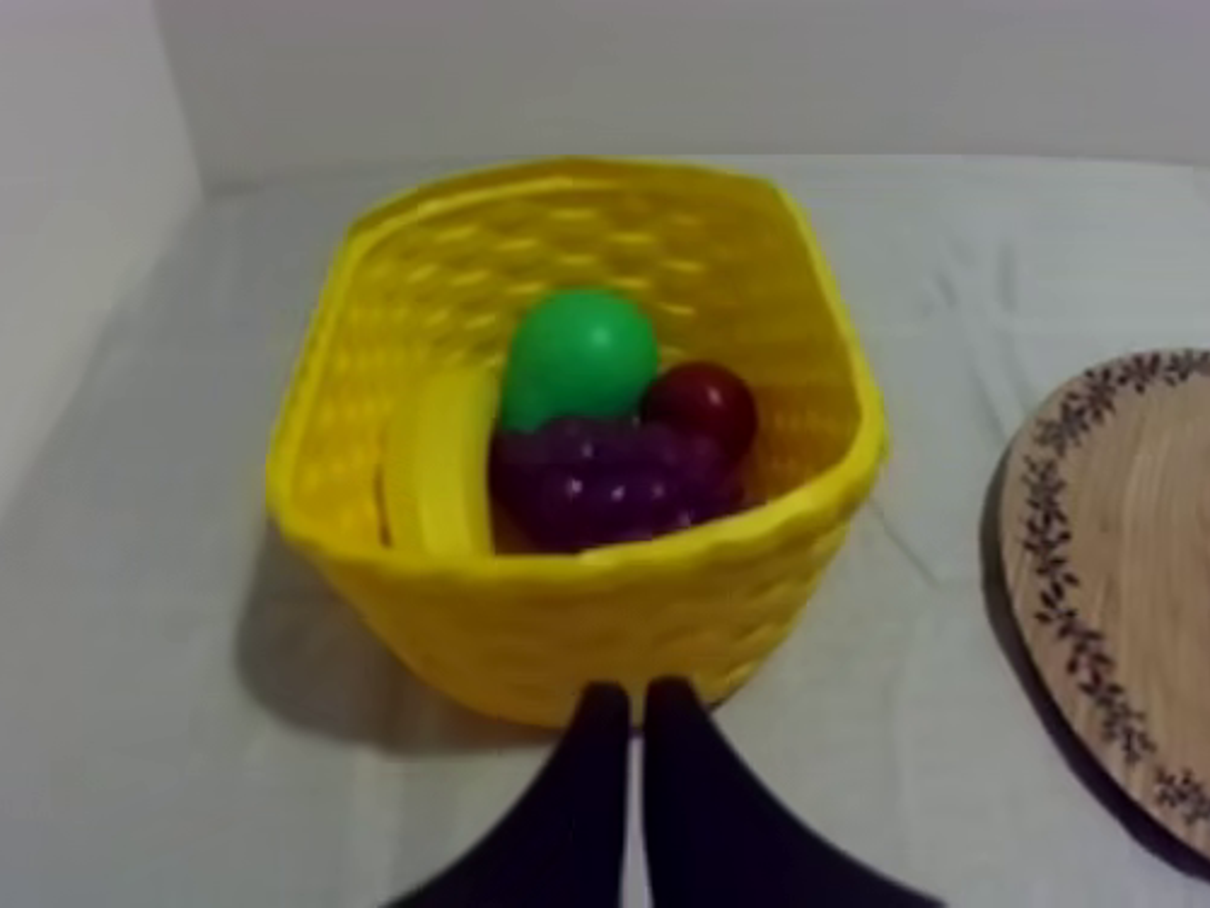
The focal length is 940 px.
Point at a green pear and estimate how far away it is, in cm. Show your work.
Position in the image: (580, 358)
Endpoints: (503, 369), (655, 341)
Size in the image = sqrt((655 - 503)**2 + (369 - 341)**2) = 155 px
Real size ~ 6.4 cm
Distance from the camera = focal length * real size / size in the image = 940 * 6.4 / 155 = 38.8 cm
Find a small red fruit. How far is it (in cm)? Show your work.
Position in the image: (704, 402)
Endpoints: (661, 379), (755, 434)
Size in the image = sqrt((755 - 661)**2 + (434 - 379)**2) = 109 px
Real size ~ 4.4 cm
Distance from the camera = focal length * real size / size in the image = 940 * 4.4 / 109 = 37.9 cm
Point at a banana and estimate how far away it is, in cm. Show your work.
Position in the image: (440, 455)
Endpoints: (385, 457), (486, 462)
Size in the image = sqrt((486 - 385)**2 + (462 - 457)**2) = 101 px
Real size ~ 3.9 cm
Distance from the camera = focal length * real size / size in the image = 940 * 3.9 / 101 = 36.3 cm
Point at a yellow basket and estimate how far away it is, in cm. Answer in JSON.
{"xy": [525, 619], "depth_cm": 24.3}
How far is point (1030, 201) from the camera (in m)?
0.56
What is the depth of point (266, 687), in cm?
33.2
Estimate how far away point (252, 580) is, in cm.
37.2
